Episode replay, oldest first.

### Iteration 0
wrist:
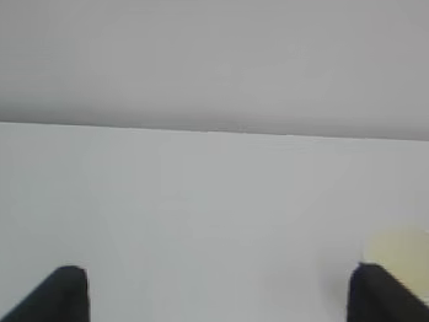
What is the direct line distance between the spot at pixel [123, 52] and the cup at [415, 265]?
38.2 cm
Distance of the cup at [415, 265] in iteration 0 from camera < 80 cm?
yes

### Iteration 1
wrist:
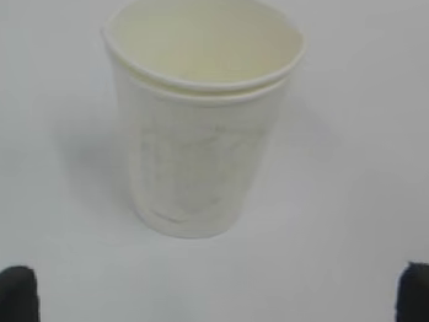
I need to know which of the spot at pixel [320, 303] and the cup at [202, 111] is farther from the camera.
the spot at pixel [320, 303]
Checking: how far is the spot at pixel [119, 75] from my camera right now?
21.0 cm

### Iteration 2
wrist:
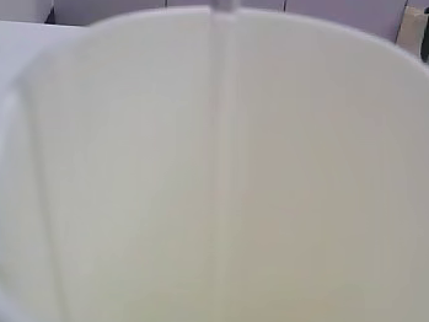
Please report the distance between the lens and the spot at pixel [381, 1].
172.0 cm
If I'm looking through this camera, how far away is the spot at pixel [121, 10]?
169.1 cm
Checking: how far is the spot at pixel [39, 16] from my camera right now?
152.8 cm
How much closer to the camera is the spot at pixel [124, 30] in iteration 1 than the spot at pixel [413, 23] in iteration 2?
153.8 cm

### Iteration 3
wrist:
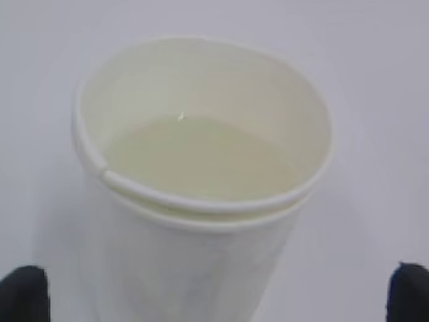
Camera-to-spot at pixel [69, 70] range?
32.8 cm
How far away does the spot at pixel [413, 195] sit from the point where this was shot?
28.7 cm
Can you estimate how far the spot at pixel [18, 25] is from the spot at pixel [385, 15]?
25.1 cm
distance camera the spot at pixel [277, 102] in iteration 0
71.3 cm
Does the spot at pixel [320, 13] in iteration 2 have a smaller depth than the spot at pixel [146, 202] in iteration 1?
no
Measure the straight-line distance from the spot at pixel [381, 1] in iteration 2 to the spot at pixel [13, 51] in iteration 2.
147.9 cm
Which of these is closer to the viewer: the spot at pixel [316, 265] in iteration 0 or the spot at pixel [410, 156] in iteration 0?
the spot at pixel [316, 265] in iteration 0
